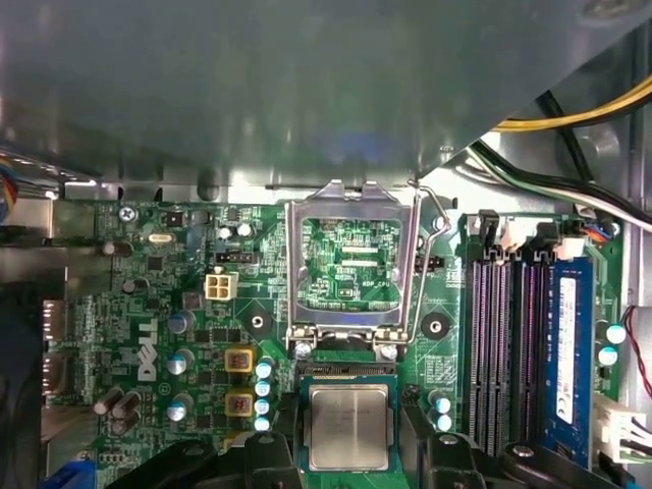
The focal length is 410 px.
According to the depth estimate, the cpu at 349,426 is 15.1 cm from the camera.
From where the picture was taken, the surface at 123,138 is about 10.3 cm away.
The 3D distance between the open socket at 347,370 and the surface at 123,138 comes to 11.3 cm.
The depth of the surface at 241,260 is 16.9 cm.
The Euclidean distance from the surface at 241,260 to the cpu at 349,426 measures 7.8 cm.
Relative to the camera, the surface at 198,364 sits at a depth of 17.0 cm.
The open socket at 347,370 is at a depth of 15.9 cm.
